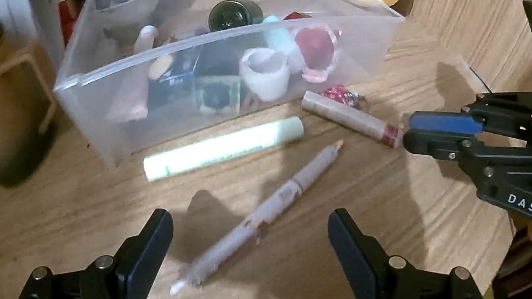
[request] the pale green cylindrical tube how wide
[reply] 1.6 cm
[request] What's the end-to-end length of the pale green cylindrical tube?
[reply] 10.8 cm
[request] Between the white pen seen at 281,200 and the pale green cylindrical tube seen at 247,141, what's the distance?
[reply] 4.4 cm
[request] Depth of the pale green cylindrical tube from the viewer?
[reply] 15.7 cm
